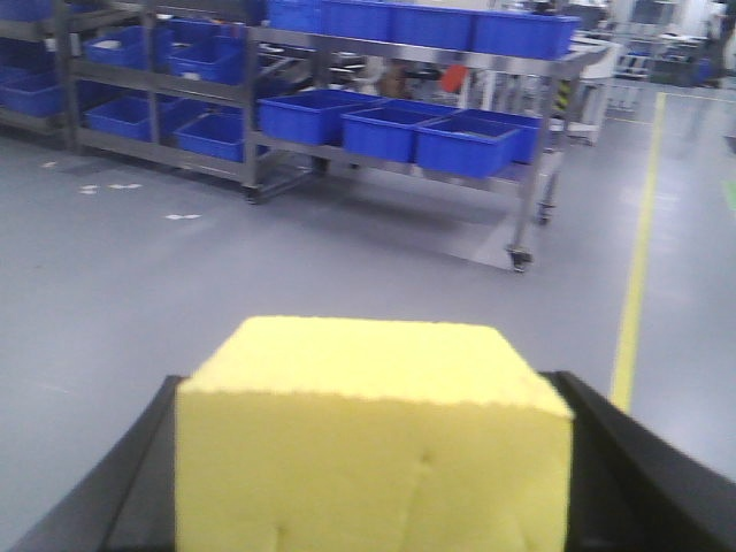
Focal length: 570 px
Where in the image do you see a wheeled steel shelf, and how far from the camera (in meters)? (528, 200), 2.3m
